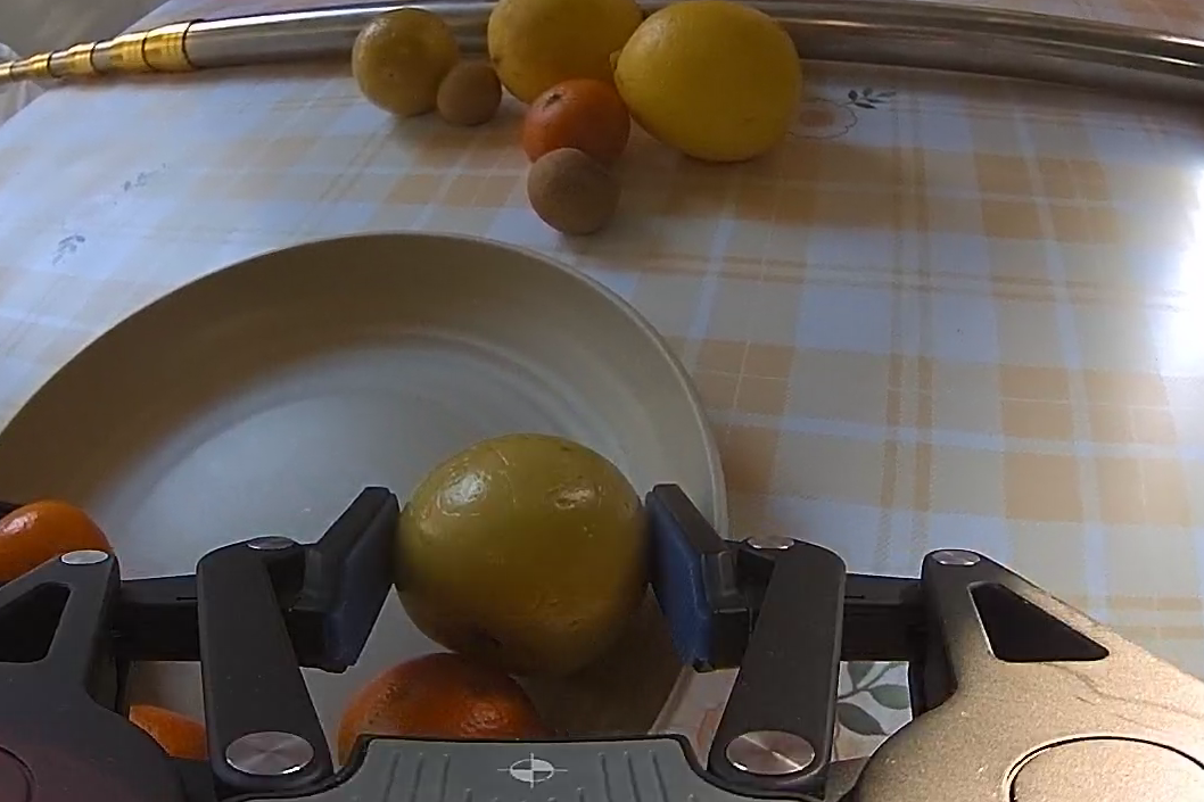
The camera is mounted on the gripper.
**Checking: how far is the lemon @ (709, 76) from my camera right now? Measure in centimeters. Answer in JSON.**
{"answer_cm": 25.9}

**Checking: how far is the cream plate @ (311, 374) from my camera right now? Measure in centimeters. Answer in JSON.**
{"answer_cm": 23.9}

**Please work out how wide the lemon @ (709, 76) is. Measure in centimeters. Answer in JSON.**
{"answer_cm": 6.0}

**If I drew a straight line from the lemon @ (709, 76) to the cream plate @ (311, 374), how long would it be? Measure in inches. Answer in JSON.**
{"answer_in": 6.0}

